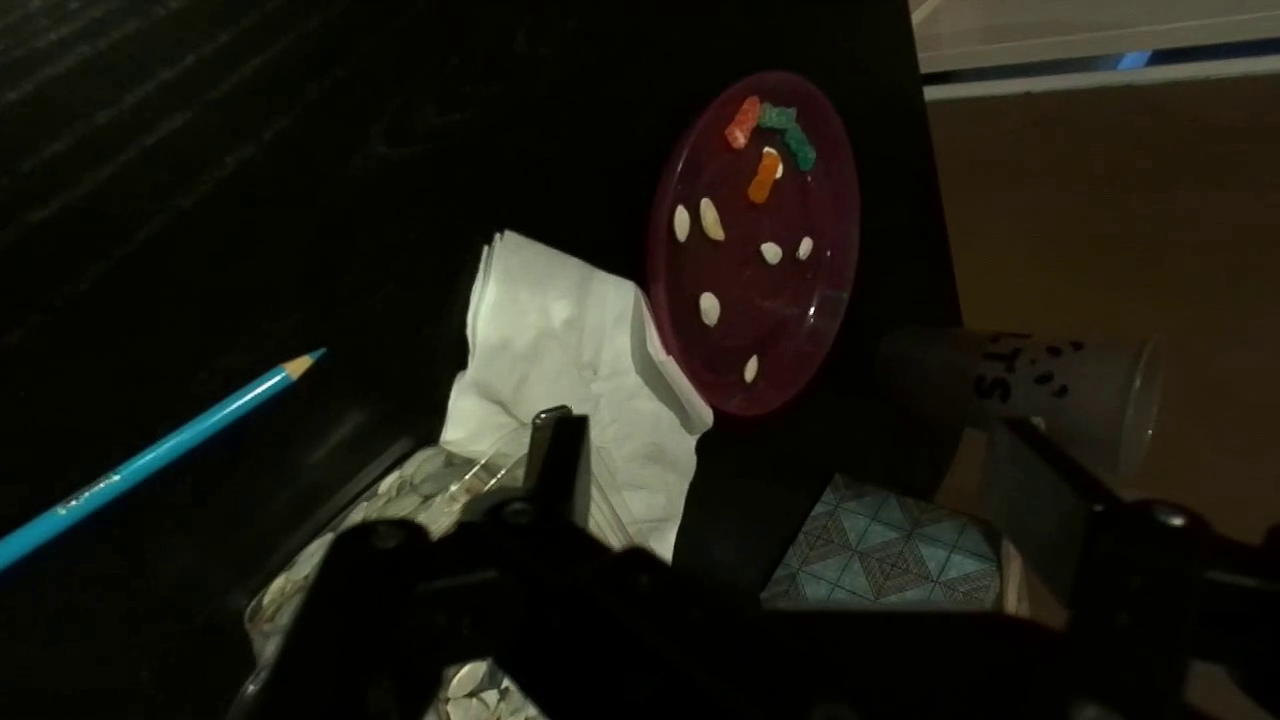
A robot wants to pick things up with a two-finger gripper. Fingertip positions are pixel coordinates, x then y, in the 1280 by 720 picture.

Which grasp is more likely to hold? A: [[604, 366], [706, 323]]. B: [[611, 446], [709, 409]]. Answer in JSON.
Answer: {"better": "A", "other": "finger_hits_object"}

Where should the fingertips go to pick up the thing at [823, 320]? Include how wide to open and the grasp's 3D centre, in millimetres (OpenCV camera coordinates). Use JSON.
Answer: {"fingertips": [[773, 160], [778, 32]], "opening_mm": 65, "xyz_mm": [71, -143, 397]}

